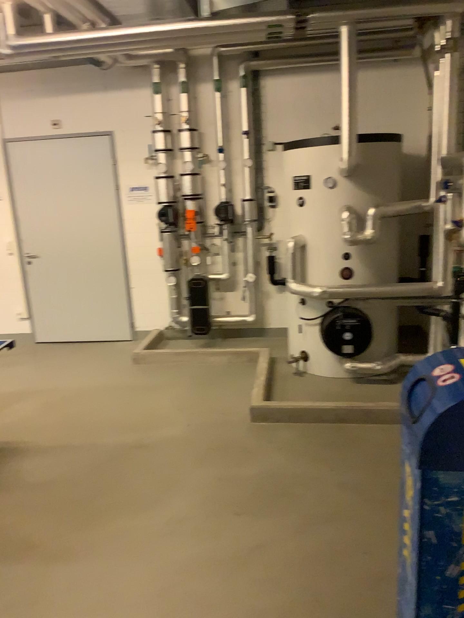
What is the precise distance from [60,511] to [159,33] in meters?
3.19

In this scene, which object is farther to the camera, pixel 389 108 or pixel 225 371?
pixel 225 371

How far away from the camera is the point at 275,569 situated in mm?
2240

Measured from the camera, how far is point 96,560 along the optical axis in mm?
2361

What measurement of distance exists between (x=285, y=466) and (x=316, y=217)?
80.2 inches

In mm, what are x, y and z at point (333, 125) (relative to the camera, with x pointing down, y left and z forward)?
(-1314, -762, 3826)

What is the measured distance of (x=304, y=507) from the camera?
2652mm

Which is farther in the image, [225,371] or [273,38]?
[225,371]

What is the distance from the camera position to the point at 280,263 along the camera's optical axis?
4.38m

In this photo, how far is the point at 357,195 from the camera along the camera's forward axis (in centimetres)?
407

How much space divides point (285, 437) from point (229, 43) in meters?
2.91

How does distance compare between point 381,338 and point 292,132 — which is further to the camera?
point 381,338

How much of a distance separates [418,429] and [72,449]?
2.51m

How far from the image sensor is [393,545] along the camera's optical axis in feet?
7.67

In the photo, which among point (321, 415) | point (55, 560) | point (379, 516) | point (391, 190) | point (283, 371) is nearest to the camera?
point (55, 560)

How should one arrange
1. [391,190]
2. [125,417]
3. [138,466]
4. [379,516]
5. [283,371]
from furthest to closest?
[283,371] → [391,190] → [125,417] → [138,466] → [379,516]

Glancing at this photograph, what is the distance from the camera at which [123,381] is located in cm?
453

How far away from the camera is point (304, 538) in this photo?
2422 millimetres

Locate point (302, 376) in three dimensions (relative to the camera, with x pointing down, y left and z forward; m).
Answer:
(0.63, -0.60, 4.36)

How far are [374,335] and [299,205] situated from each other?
126 cm

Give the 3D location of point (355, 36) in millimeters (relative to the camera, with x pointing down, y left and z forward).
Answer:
(-1893, -884, 3662)

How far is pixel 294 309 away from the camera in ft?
14.8

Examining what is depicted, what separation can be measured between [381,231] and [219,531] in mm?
2495
